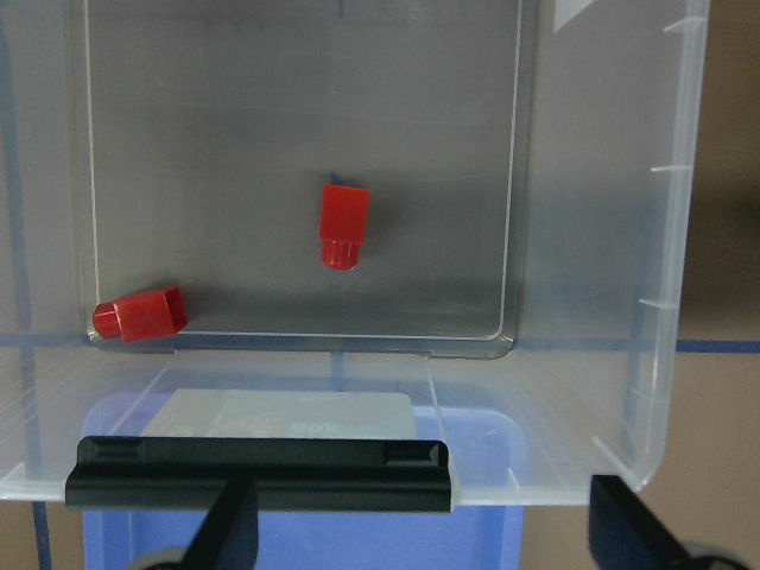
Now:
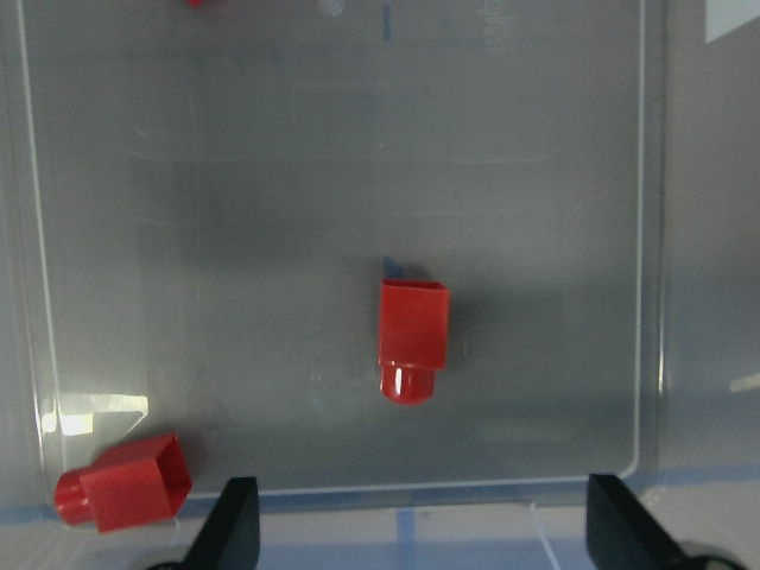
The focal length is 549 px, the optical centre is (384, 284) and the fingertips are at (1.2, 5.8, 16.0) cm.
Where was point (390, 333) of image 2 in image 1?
[327, 218]
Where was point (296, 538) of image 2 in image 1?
[259, 364]
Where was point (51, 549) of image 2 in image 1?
[84, 360]
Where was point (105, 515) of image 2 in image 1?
[128, 329]
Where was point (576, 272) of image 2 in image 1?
[464, 191]
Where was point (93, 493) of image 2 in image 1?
[122, 312]
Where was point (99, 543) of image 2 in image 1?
[120, 358]
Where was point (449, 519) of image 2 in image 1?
[368, 362]
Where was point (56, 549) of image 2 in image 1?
[88, 360]
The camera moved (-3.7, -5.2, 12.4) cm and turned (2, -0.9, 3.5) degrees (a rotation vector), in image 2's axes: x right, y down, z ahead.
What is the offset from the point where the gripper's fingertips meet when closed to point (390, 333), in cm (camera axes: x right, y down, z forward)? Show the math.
In image 1: (327, 218)
Lens distortion: small
Corrected for the turn = (327, 218) rotated by (-2, 0.9, -3.5) degrees = (333, 241)
Shift in y = 241 - 333 = -92 px
Pixels from centre = 241 - 284 = -43 px
Depth = (focal length × move down - pixels from centre × move ahead) / shift = (549 × (-5.2) - (-43) × 12.4) / (-92) = (-2854.8 - (-533.2)) / (-92) = -2321.6 / (-92) = 25.2 cm
Right of the camera = (x - centre x) × depth / focal length = (390 - 384) × 25.2 / 549 = 0.3 cm
Down from the camera = (y - centre y) × depth / focal length = (333 - 284) × 25.2 / 549 = 2.2 cm
From the fingertips = (right, down, depth) - fingertips = (0.3, 2.2, 25.2) - (1.2, 5.8, 16.0) = (-0.9, -3.6, 9.2) cm
Between the fingers? no
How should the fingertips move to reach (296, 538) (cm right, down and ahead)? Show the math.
In image 1: (259, 364)
Lens distortion: small
Corrected for the turn = (259, 364) rotated by (-2, 0.9, -3.5) degrees = (273, 391)
Shift in y = 391 - 538 = -147 px
Pixels from centre = 391 - 284 = 107 px
Depth = (focal length × move down - pixels from centre × move ahead) / shift = (549 × (-5.2) - 107 × 12.4) / (-147) = (-2854.8 - 1326.8) / (-147) = -4181.6 / (-147) = 28.4 cm
Right of the camera = (x - centre x) × depth / focal length = (296 - 384) × 28.4 / 549 = -4.6 cm
Down from the camera = (y - centre y) × depth / focal length = (538 - 284) × 28.4 / 549 = 13.1 cm
From the fingertips = (right, down, depth) - fingertips = (-4.6, 13.1, 28.4) - (1.2, 5.8, 16.0) = (-5.8, 7.3, 12.4) cm
Between the fingers? no
